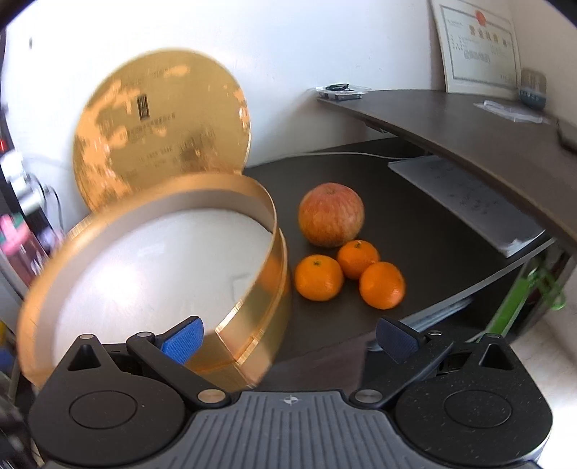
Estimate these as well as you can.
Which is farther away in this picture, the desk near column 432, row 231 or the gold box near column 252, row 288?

the desk

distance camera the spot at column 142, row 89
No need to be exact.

approx. 36 cm

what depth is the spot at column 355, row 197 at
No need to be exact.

approx. 30 cm

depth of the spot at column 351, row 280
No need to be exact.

approx. 27 cm

